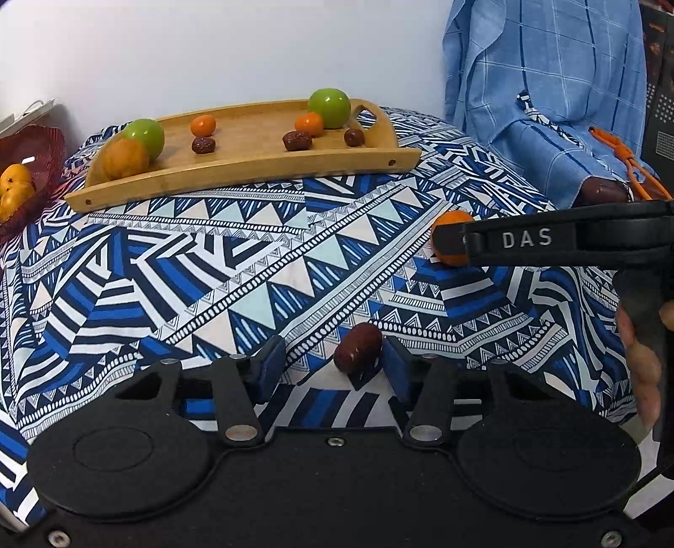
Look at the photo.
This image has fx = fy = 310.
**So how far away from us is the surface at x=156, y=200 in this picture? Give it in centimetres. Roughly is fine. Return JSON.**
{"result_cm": 27}

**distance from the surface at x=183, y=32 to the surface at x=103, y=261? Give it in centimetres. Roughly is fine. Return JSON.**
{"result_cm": 55}

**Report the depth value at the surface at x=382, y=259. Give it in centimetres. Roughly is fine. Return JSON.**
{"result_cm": 22}

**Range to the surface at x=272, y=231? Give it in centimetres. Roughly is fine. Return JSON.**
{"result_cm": 23}

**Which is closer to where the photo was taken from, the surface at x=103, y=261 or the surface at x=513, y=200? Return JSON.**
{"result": "surface at x=103, y=261"}

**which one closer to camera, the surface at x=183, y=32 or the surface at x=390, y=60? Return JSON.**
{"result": "surface at x=183, y=32"}

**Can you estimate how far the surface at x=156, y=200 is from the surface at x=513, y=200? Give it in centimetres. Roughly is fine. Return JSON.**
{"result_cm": 38}

